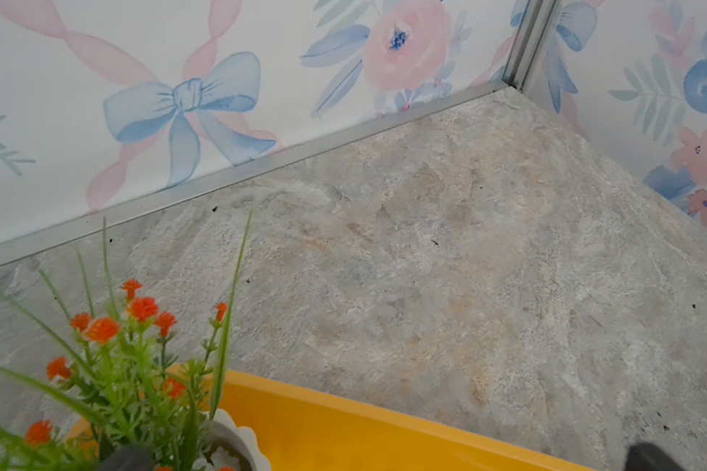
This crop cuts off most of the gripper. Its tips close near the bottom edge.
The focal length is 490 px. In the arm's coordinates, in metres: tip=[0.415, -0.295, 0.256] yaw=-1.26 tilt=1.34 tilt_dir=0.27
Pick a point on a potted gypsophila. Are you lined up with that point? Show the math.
Potted gypsophila: at (141, 395)
Spot straight below the gripper: below the picture
Error right in the picture ≈ -0.082 m
Error up in the picture ≈ 0.056 m
Picture right, in the arm's axes = (cos(yaw), sin(yaw)) = (cos(-1.26), sin(-1.26)) = (0.306, -0.952)
Picture up, in the arm's axes = (-sin(yaw), cos(yaw)) = (0.952, 0.306)
Move = error right × picture right + error up × picture up = -0.082 × (0.306, -0.952) + 0.056 × (0.952, 0.306) = (0.028, 0.095) m
New position = tip + move = (0.415, -0.295) + (0.028, 0.095) = (0.443, -0.200) m
Distance to move = √(0.028² + 0.095²) = 0.099 m
Lined up (within 0.02 m)? 0.099 ≥ 0.02, so no
